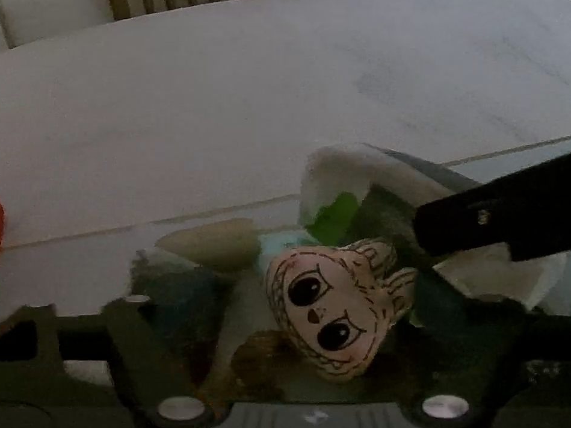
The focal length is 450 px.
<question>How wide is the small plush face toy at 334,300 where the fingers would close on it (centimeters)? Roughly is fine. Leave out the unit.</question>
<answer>5</answer>
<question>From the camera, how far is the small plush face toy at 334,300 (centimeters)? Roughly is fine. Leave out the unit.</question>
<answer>15</answer>
